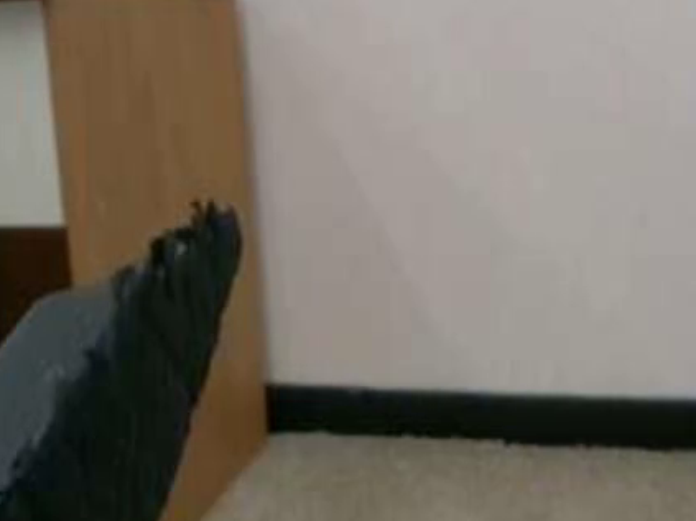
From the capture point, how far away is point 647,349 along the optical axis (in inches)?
35.68

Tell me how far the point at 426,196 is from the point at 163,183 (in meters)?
0.302

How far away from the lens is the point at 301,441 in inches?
41.54

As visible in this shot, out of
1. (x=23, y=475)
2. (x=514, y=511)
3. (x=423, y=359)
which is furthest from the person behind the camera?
(x=423, y=359)

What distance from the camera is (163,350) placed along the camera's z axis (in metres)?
0.108

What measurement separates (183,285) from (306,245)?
925 mm

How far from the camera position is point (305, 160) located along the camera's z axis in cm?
102.3

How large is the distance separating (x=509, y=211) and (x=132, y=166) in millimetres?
415

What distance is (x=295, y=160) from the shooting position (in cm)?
102.7

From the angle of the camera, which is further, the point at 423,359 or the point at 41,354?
the point at 423,359

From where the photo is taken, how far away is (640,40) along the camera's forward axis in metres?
0.859

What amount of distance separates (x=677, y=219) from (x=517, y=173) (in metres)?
0.190

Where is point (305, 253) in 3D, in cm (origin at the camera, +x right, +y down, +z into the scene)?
(-4.9, -0.6, 104.0)

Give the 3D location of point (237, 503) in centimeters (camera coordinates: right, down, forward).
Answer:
(-11.8, 20.6, 94.0)

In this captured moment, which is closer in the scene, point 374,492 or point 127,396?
point 127,396

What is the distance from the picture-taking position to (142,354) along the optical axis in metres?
0.103

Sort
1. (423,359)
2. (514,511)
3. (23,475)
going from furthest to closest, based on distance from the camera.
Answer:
1. (423,359)
2. (514,511)
3. (23,475)

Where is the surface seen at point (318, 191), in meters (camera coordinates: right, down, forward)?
(-0.032, -0.065, 1.023)

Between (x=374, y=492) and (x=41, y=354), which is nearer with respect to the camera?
(x=41, y=354)

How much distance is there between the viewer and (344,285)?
3.373ft

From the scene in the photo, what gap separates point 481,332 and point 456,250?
0.269ft

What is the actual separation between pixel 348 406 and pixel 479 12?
1.340 feet

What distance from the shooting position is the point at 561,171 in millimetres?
913
